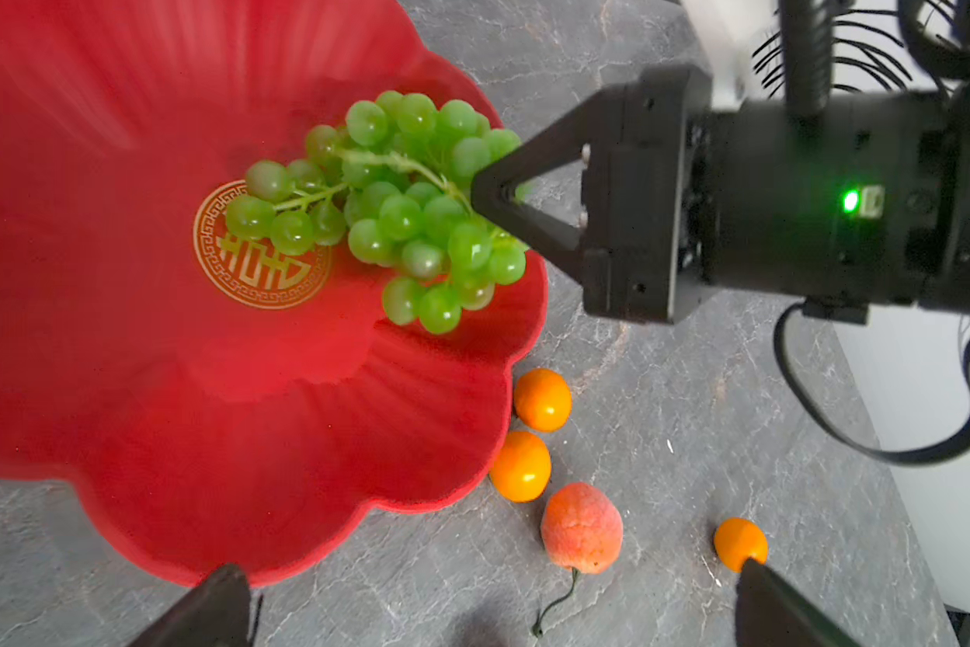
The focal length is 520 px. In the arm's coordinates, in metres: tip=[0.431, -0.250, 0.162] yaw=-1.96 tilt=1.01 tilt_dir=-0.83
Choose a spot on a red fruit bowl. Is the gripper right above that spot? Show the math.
Red fruit bowl: pixel (46, 88)
Spot straight below the gripper: (323, 564)
Error right in the image ≈ -0.110 m
Error up in the image ≈ 0.149 m
Image right, in the arm's axes = (cos(yaw), sin(yaw)) = (cos(-1.96), sin(-1.96)) = (-0.379, -0.925)
Image up, in the arm's axes = (-sin(yaw), cos(yaw)) = (0.925, -0.379)
Move = error right × image right + error up × image up = -0.110 × (-0.379, -0.925) + 0.149 × (0.925, -0.379) = (0.180, 0.045) m
Goal = tip + move = (0.431, -0.250) + (0.180, 0.045) = (0.611, -0.205) m
Distance to move = √(0.180² + 0.045²) = 0.186 m
Lined up (within 0.02 m)? 0.186 ≥ 0.02, so no
